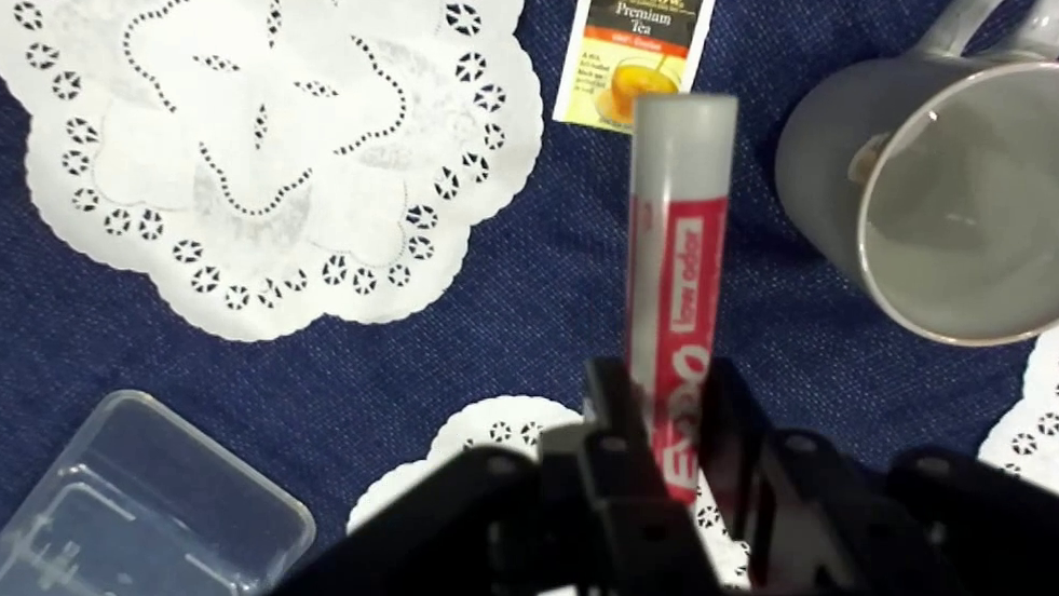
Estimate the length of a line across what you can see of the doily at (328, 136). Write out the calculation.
Actual size ≈ 23.1 cm
Edge pixels: (29, 136), (540, 136)
Apparent size = 540 - 29 = 511 px
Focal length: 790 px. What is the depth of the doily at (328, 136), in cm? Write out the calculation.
Depth = focal length · actual size / apparent size = 790 · 23.1 / 511 = 35.7 cm
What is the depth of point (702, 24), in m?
0.337
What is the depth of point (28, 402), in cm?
40.6
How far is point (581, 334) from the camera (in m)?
0.386
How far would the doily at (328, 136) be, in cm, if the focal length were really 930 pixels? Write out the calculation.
Depth = focal length · actual size / apparent size = 930 · 23.1 / 511 = 42.0 cm
